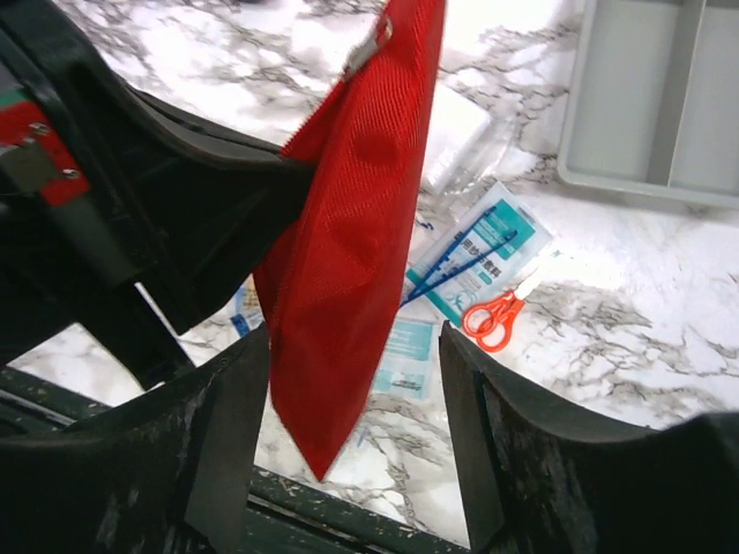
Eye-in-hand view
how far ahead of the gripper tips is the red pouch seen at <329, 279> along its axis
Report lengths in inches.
0.7 inches

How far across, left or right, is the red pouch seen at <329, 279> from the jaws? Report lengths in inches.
0.3 inches to the left

